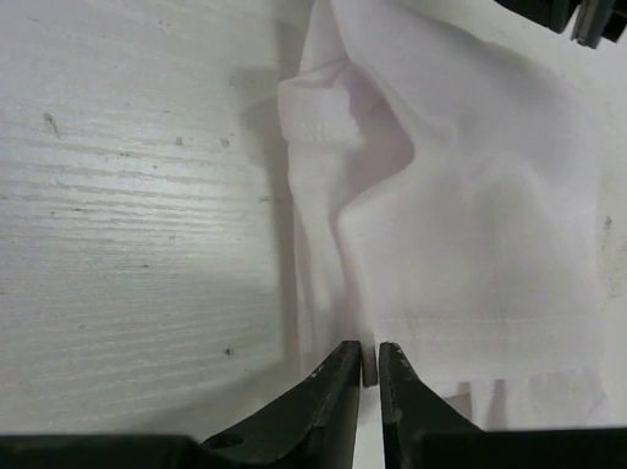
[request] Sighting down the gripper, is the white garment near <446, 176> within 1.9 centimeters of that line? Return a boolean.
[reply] false
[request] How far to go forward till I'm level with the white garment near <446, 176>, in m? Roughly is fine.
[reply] 0.08 meters
